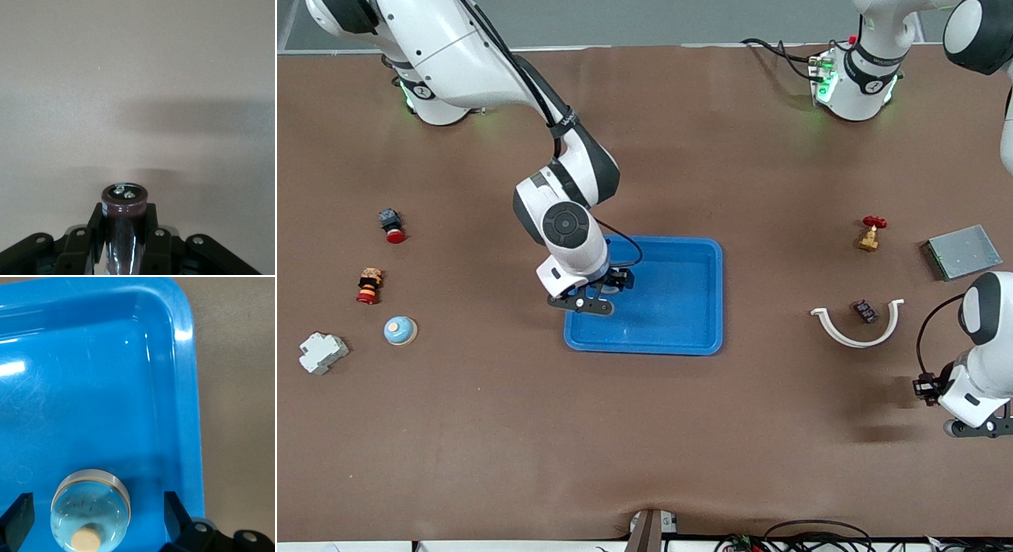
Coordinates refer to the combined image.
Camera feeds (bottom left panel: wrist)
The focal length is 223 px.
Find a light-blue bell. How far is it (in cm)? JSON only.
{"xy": [91, 508], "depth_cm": 15.1}
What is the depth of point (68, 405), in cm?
17.1
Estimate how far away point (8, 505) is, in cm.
19.0
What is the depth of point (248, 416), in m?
0.171
